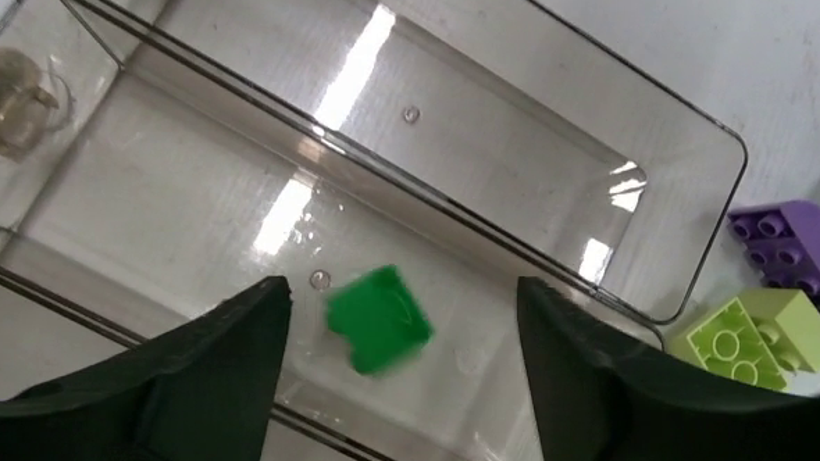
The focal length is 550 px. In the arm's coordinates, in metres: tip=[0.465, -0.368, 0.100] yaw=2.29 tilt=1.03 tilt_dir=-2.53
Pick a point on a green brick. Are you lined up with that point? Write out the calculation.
Green brick: pixel (788, 321)
Spot straight below the gripper: (378, 290)
Error right in the image ≈ 0.174 m
Error up in the image ≈ -0.013 m
Image right, in the arm's axes = (cos(yaw), sin(yaw)) = (cos(2.29), sin(2.29)) = (-0.659, 0.752)
Image up, in the arm's axes = (-sin(yaw), cos(yaw)) = (-0.752, -0.659)
Move = error right · image right + error up · image up = 0.174 · (-0.659, 0.752) + (-0.013) · (-0.752, -0.659) = (-0.105, 0.139) m
Goal = tip + move = (0.465, -0.368) + (-0.105, 0.139) = (0.360, -0.229) m
Length of the move = √((-0.105)² + 0.139²) = 0.174 m
Lined up (within 0.02 m)? 0.174 ≥ 0.02, so no
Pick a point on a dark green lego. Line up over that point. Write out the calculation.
Dark green lego: pixel (375, 311)
Spot straight below the gripper: (378, 290)
Error right in the image ≈ -0.002 m
Error up in the image ≈ -0.008 m
Image right, in the arm's axes = (cos(yaw), sin(yaw)) = (cos(2.29), sin(2.29)) = (-0.659, 0.752)
Image up, in the arm's axes = (-sin(yaw), cos(yaw)) = (-0.752, -0.659)
Move = error right · image right + error up · image up = -0.002 · (-0.659, 0.752) + (-0.008) · (-0.752, -0.659) = (0.007, 0.004) m
Goal = tip + move = (0.465, -0.368) + (0.007, 0.004) = (0.472, -0.364) m
Length of the move = √(0.007² + 0.004²) = 0.008 m
Lined up to begin with (within 0.02 m)? 0.008 < 0.02, so yes
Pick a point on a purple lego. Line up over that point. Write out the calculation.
Purple lego: pixel (795, 247)
Spot straight below the gripper: (378, 290)
Error right in the image ≈ 0.184 m
Error up in the image ≈ 0.019 m
Image right, in the arm's axes = (cos(yaw), sin(yaw)) = (cos(2.29), sin(2.29)) = (-0.659, 0.752)
Image up, in the arm's axes = (-sin(yaw), cos(yaw)) = (-0.752, -0.659)
Move = error right · image right + error up · image up = 0.184 · (-0.659, 0.752) + 0.019 · (-0.752, -0.659) = (-0.136, 0.126) m
Goal = tip + move = (0.465, -0.368) + (-0.136, 0.126) = (0.329, -0.242) m
Length of the move = √((-0.136)² + 0.126²) = 0.185 m
Lined up to begin with (within 0.02 m)? 0.185 ≥ 0.02, so no
